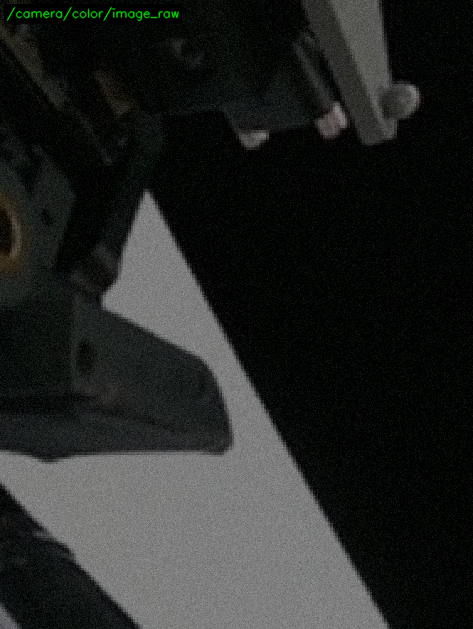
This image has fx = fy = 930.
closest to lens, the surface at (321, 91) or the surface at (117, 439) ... The surface at (117, 439).
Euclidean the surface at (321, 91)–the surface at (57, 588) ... 4.3 inches.
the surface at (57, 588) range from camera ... 3.6 inches.
